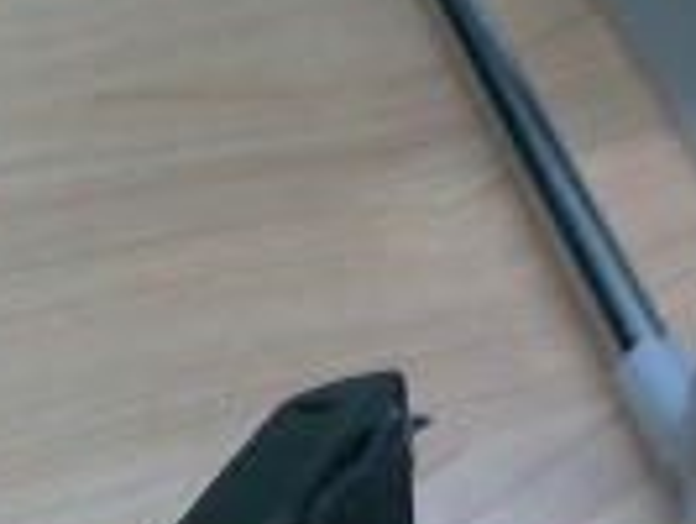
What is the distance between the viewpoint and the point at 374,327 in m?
0.183

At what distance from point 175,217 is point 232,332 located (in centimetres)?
2.7

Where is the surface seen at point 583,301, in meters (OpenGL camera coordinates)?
(0.038, -0.006, -0.180)

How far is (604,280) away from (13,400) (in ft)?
0.296

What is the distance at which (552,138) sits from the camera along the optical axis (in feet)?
0.672

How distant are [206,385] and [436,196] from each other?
0.170ft

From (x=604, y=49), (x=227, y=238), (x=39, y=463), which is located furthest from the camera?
(x=604, y=49)

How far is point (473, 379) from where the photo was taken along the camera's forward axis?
0.572 ft

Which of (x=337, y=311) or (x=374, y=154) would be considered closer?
(x=337, y=311)

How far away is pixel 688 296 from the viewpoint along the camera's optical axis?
0.181m

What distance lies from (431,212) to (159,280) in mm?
45

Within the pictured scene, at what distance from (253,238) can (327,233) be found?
0.012 m

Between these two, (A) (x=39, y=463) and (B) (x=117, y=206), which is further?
(B) (x=117, y=206)

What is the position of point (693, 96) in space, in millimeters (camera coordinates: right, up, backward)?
(65, 32, -212)

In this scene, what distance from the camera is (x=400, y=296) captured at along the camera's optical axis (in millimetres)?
187

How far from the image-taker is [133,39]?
9.24 inches

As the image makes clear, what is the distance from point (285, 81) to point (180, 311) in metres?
0.056

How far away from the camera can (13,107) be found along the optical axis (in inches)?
8.82

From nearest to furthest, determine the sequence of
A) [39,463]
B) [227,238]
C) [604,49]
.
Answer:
[39,463] < [227,238] < [604,49]

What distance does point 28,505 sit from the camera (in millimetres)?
169

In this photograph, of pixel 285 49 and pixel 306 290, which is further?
pixel 285 49

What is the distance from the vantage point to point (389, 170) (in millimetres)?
206

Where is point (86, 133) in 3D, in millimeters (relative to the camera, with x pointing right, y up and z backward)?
(-44, 22, -218)
